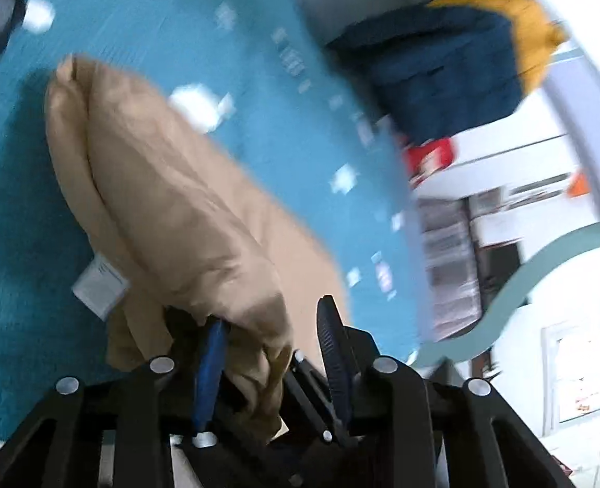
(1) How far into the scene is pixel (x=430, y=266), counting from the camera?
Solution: 1.23 m
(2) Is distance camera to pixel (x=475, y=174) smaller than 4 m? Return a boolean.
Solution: True
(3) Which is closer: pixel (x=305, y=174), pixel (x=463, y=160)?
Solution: Pixel (x=305, y=174)
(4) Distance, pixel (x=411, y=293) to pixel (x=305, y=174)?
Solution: 0.83 m
